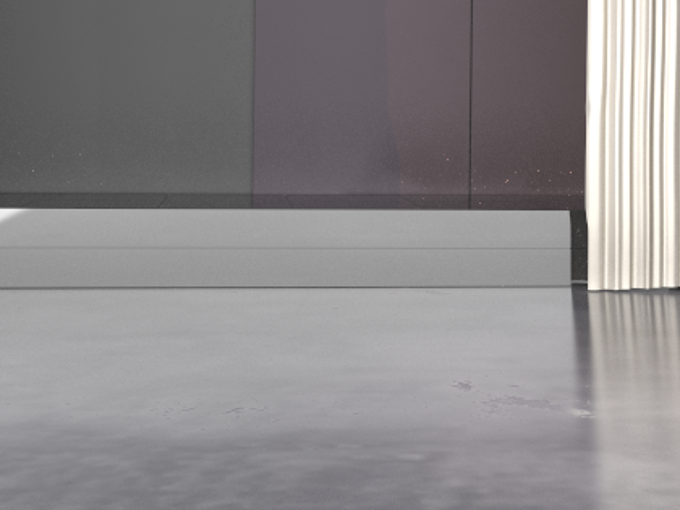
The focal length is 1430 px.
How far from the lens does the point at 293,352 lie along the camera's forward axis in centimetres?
410

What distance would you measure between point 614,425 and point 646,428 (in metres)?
0.07

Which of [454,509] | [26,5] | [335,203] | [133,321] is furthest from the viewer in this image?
[26,5]

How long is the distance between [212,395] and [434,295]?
200cm

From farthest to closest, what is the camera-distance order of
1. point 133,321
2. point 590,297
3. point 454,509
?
point 590,297, point 133,321, point 454,509

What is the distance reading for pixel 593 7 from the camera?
5.43m

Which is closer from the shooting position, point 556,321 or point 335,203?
point 556,321

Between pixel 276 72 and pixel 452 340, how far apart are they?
99.0 inches

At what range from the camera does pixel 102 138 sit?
21.3 ft

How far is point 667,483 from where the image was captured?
106 inches

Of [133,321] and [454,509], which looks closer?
[454,509]

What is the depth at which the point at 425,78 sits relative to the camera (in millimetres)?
6548

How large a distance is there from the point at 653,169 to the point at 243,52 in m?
2.02

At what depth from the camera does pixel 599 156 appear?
5463 millimetres

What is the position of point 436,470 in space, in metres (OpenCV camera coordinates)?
(0.18, 0.40, 2.78)

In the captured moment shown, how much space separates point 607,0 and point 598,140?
0.54 m

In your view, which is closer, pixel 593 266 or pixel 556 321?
pixel 556 321

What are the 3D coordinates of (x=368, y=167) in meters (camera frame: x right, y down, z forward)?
(0.13, -0.40, 6.57)

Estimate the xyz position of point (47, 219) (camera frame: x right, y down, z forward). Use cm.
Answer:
(-110, -14, 549)

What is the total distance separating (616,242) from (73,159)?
249 centimetres

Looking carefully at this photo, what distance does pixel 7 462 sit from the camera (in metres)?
2.84

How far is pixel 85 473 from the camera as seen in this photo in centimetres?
276

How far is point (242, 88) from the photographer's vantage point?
6.51 metres
